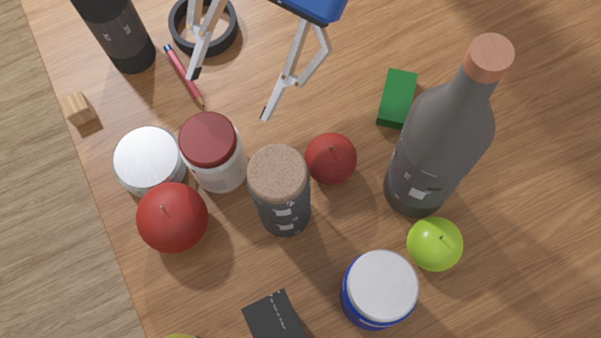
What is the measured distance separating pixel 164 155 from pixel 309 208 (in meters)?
0.19

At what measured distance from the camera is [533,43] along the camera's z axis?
71.0cm

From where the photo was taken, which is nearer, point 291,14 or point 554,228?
point 554,228

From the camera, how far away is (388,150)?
2.182ft

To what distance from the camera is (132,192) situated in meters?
0.64

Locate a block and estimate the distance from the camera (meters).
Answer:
[396, 98], 0.666 meters

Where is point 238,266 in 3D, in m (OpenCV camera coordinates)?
(-0.072, 0.113, 0.621)

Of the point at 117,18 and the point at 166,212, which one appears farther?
the point at 117,18

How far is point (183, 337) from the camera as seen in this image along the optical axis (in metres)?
0.50

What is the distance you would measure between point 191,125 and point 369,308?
0.869 ft

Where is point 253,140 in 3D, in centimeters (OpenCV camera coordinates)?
(-6.0, -3.6, 67.4)

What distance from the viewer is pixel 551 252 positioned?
2.025ft

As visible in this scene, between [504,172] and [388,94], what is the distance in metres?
0.17

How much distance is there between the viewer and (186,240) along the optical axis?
0.58m

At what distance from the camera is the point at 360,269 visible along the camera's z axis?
1.657 feet

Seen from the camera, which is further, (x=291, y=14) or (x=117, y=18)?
(x=291, y=14)

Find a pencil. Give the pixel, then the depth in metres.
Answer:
[183, 73], 0.698 metres

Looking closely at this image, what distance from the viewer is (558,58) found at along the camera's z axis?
0.70 m

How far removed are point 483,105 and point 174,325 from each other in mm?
406

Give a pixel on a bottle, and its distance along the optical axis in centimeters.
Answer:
[447, 130], 43.7 centimeters
